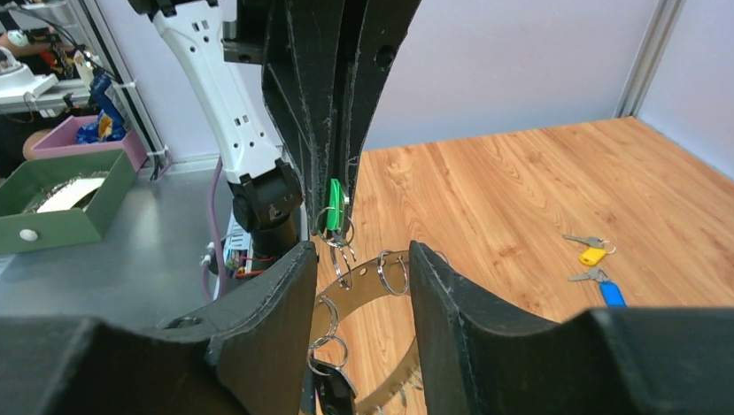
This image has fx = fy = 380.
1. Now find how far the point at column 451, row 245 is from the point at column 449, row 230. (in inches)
1.3 in
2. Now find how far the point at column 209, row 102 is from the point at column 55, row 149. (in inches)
20.4 in
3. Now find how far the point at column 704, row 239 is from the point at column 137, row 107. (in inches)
37.2 in
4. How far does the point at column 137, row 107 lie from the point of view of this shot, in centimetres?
69.6 cm
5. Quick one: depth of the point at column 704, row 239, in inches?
21.1 in
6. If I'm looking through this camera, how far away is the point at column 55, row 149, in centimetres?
71.5 cm
